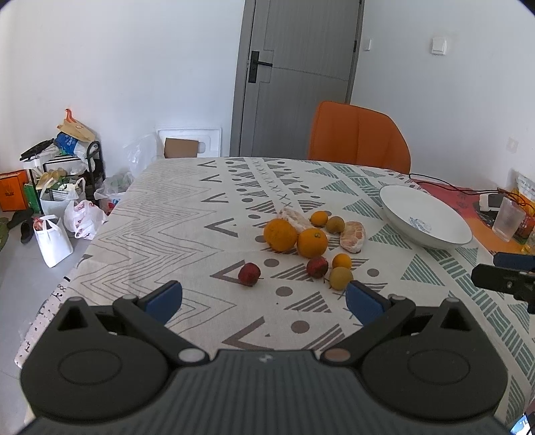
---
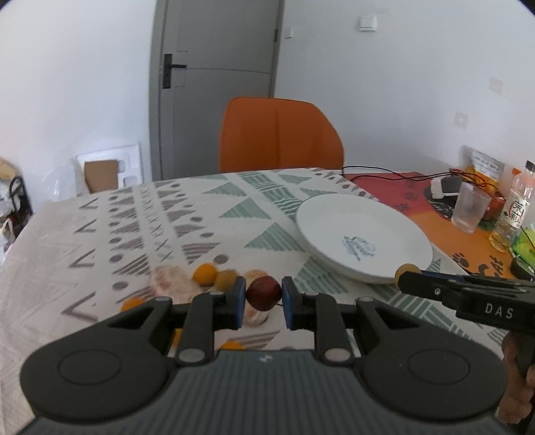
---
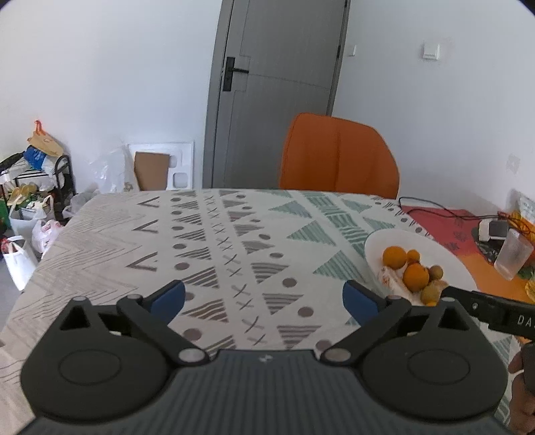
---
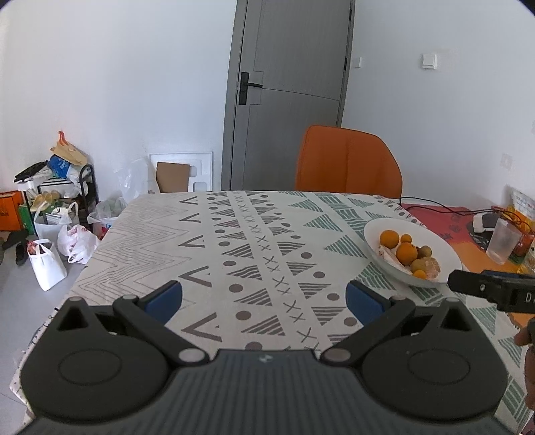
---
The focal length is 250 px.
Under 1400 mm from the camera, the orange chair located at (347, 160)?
Yes.
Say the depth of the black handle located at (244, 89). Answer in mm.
1510 mm.
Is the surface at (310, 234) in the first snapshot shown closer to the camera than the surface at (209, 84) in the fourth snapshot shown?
Yes.
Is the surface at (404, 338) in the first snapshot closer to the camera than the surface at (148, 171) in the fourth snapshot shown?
Yes.
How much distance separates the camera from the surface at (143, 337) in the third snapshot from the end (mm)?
63 mm.
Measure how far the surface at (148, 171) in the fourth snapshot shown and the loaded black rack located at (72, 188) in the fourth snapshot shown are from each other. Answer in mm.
601 mm.
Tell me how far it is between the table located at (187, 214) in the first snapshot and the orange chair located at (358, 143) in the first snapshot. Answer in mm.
801 mm.
